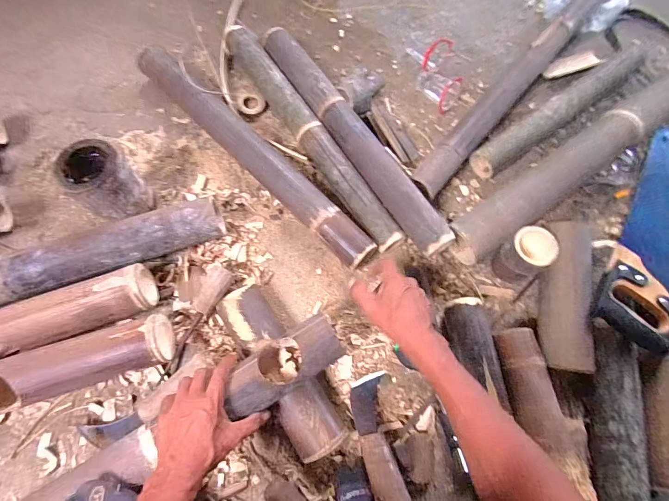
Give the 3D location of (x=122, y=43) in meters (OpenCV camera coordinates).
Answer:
(-0.474, -0.464, 0.787)

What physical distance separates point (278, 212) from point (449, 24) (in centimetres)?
62.7

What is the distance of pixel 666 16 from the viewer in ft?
2.877

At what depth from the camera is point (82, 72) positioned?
2.495 feet

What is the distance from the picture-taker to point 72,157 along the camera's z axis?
0.548 metres

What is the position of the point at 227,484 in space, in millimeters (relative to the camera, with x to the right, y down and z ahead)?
(-162, 354, 534)

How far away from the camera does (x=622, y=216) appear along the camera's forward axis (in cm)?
66.5

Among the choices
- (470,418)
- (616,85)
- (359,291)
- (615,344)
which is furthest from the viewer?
(616,85)

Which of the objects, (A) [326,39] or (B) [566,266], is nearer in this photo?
(B) [566,266]

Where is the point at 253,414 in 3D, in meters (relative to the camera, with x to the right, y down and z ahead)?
(-0.113, 0.229, 0.490)

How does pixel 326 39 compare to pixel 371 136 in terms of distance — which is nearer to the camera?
pixel 371 136

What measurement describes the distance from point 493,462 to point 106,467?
0.480 metres

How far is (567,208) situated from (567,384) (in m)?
0.330

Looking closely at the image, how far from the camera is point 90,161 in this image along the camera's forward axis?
557mm

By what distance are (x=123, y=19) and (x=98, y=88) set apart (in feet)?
0.634

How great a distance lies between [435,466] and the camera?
1.799 feet

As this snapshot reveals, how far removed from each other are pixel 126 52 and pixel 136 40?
42mm

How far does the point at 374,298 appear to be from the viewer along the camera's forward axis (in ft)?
1.527

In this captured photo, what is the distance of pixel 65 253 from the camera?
1.819 feet

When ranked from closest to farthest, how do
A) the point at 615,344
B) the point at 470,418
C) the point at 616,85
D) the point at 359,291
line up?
the point at 470,418 < the point at 359,291 < the point at 615,344 < the point at 616,85

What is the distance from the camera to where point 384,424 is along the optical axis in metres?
0.562

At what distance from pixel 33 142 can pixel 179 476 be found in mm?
713

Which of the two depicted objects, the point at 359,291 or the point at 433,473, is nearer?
the point at 359,291
